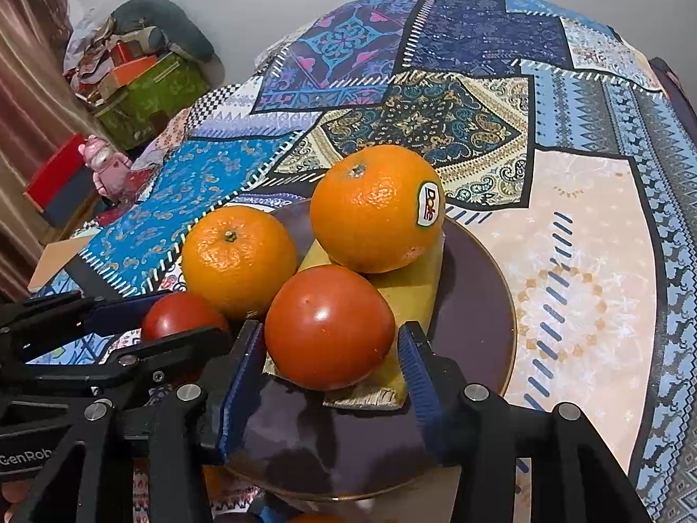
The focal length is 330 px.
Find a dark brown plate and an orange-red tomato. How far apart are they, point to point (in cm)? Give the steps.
Dark brown plate: at (476, 302), depth ≈ 16.0 cm
Orange-red tomato: at (329, 325), depth ≈ 10.4 cm
Gap in the image plane ≈ 7.8 cm
Depth gap = 16.0 - 10.4 = 5.6 cm
Total distance = sqrt(gap in the image plane^2 + depth gap^2) = sqrt(7.8^2 + 5.6^2) = 9.6 cm
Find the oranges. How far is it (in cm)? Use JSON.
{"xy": [239, 259], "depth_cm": 16.3}
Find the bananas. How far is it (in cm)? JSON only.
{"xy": [412, 287], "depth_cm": 15.0}
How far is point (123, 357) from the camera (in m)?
0.098
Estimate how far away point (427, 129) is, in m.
0.271
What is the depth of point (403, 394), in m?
0.125
